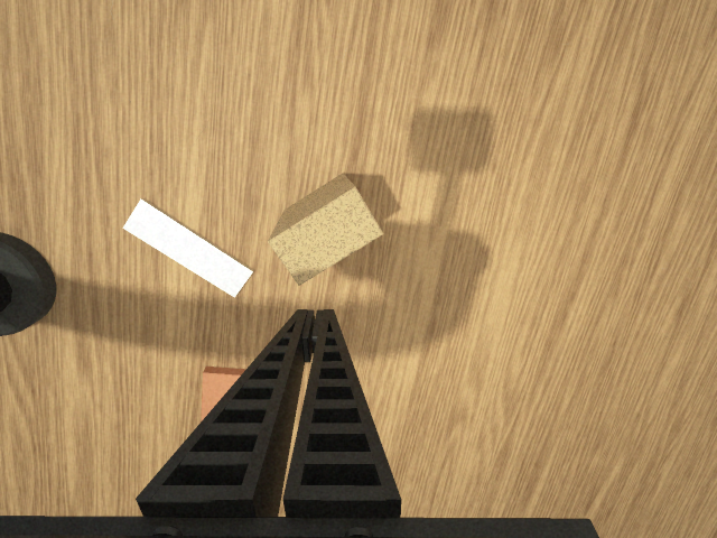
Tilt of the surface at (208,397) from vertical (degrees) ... 89°
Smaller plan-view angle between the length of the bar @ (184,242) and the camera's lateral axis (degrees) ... 38°
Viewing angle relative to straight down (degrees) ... 18°
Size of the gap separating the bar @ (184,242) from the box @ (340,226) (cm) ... 5.5 cm
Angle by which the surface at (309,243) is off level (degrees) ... 0°
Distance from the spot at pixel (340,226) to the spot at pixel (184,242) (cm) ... 18.0 cm
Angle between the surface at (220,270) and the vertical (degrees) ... 90°
